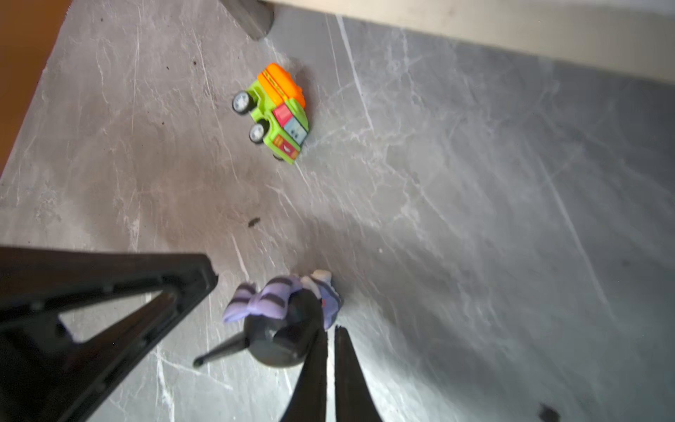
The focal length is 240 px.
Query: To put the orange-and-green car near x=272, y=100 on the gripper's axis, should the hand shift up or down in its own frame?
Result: Up.
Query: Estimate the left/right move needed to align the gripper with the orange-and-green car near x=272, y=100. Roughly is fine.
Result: Left 3 centimetres.
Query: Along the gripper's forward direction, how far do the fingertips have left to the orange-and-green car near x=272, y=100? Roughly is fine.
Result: About 9 centimetres.
